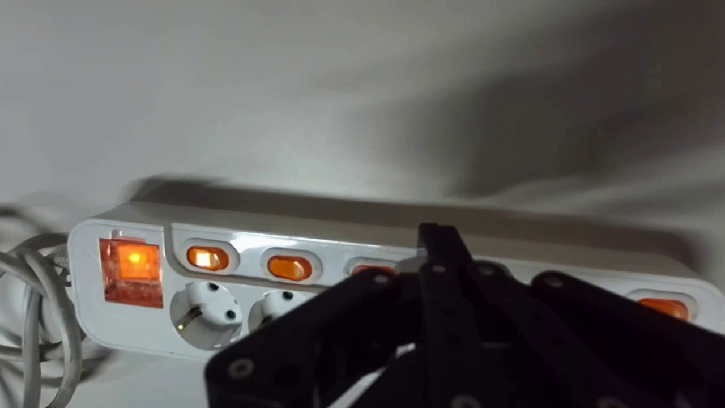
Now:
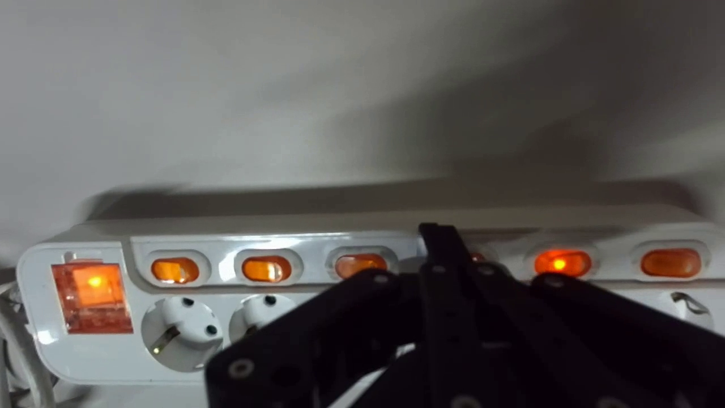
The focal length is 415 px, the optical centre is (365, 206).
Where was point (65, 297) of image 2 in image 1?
[107, 268]
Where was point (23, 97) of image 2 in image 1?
[90, 83]
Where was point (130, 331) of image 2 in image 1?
[160, 306]
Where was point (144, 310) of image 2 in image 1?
[175, 289]
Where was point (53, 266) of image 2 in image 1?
[100, 240]
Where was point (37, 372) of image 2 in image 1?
[70, 331]
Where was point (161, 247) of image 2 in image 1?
[197, 235]
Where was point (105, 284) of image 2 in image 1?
[143, 262]
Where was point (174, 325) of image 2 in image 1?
[198, 306]
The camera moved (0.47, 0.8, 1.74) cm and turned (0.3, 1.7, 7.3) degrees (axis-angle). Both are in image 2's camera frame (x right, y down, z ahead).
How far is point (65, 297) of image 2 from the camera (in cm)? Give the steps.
In image 1: (107, 268)
Lens distortion: small
Corrected for the turn = (107, 268) rotated by (-0.3, -1.7, -7.3) degrees = (100, 305)
Parallax in x = 100 - 65 = 35 px
Pixels from centre = 100 - 365 = -265 px
Depth = (focal length * move right - pixels from centre * move ahead) / parallax = (415 * 0.47 - (-265) * 1.74) / 35 = (195.05 - (-461.1)) / 35 = 656.15 / 35 = 18.7 cm
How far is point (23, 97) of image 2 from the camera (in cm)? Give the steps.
In image 1: (90, 83)
Lens distortion: small
Corrected for the turn = (90, 83) rotated by (-0.3, -1.7, -7.3) degrees = (59, 120)
Parallax in x = 59 - 23 = 36 px
Pixels from centre = 59 - 365 = -306 px
Depth = (focal length * move right - pixels from centre * move ahead) / parallax = (415 * 0.47 - (-306) * 1.74) / 36 = (195.05 - (-532.44)) / 36 = 727.49 / 36 = 20.2 cm
